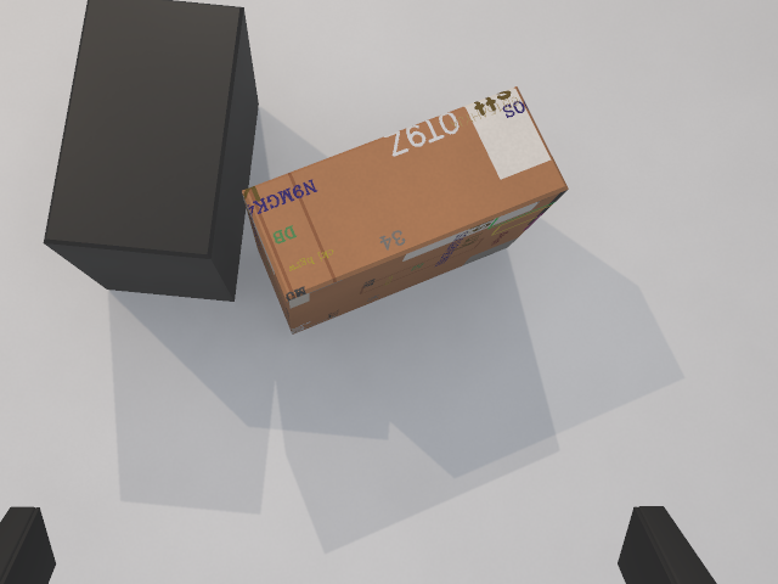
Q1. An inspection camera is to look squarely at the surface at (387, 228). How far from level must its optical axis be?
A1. Around 90°.

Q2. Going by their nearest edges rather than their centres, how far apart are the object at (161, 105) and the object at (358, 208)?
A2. Around 0.5 centimeters.

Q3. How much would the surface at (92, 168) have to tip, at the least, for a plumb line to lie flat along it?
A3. Around 90°.

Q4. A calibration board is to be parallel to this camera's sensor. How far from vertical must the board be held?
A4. Around 77°.

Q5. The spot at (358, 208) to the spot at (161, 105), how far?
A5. Around 5.0 centimeters.

